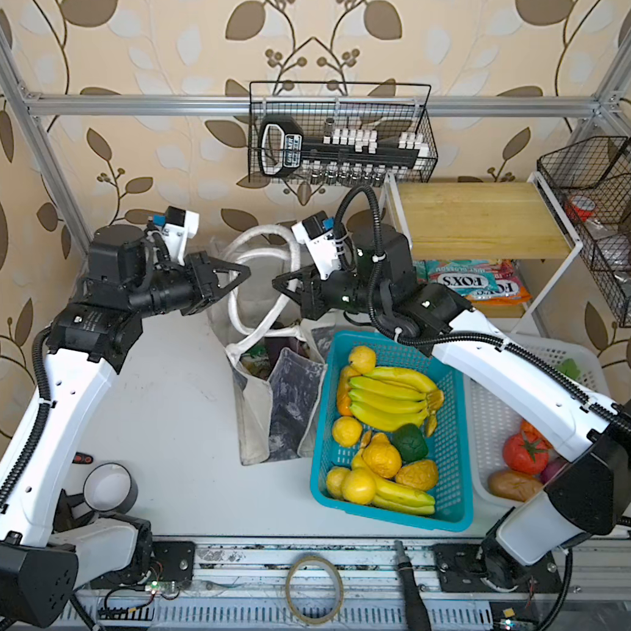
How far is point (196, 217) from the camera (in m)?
0.635
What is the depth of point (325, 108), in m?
0.922
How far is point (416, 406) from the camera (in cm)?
89.5
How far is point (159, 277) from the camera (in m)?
0.581
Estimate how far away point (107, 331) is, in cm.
48.6
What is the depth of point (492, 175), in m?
1.089
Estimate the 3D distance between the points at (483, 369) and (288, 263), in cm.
31.0
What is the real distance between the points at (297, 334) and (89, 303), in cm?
33.8
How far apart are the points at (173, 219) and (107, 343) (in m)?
0.220
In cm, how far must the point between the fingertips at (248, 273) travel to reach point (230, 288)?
4.7
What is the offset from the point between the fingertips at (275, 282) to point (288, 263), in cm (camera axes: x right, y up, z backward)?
2.0, 2.7, 4.0
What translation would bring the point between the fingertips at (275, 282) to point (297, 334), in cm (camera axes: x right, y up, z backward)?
3.7, -8.7, -1.9
